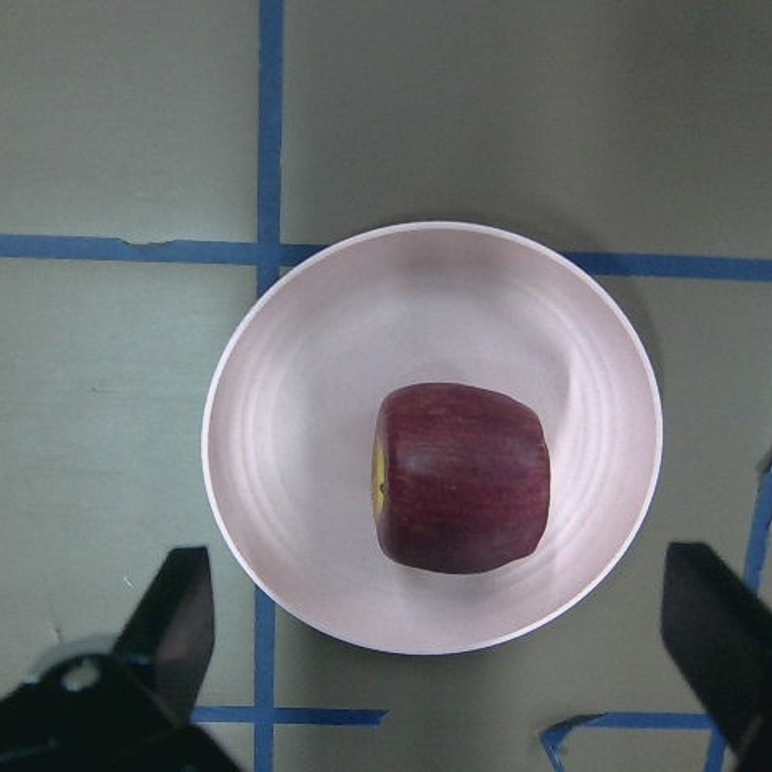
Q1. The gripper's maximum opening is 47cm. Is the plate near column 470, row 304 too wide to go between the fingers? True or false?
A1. False.

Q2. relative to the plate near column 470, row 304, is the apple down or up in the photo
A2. Down.

